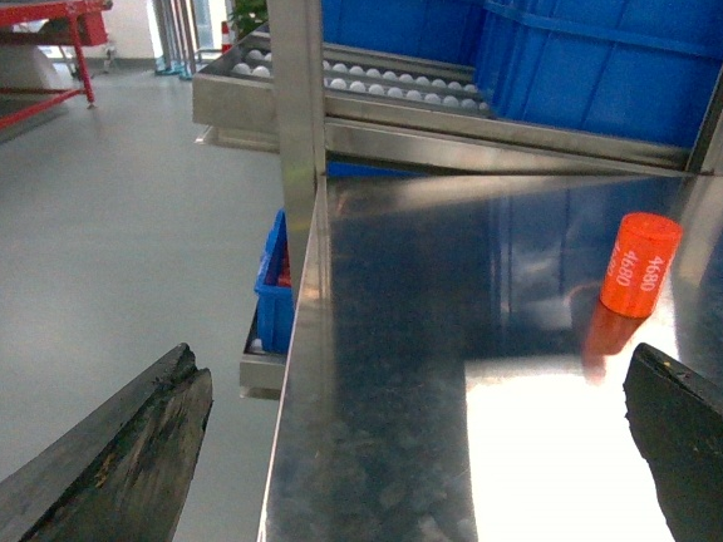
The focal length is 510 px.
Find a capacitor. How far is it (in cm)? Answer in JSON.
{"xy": [639, 264], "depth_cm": 42.7}
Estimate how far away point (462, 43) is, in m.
1.20
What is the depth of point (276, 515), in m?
0.29
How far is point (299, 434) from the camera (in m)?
0.34
